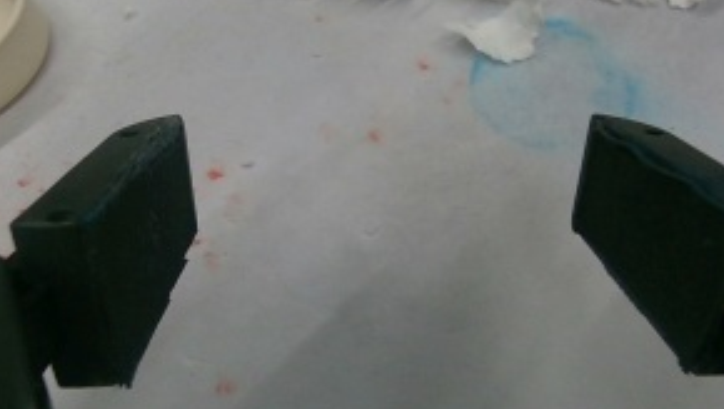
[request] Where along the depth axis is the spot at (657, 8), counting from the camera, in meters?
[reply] 0.162
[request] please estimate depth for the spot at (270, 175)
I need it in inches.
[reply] 5.8
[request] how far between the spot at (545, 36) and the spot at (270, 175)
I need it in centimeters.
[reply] 9.2
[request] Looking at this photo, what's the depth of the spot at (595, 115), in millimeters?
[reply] 97
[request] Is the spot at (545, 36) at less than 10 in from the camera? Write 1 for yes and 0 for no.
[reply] 1
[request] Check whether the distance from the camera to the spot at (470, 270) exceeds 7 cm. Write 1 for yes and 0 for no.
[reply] 1
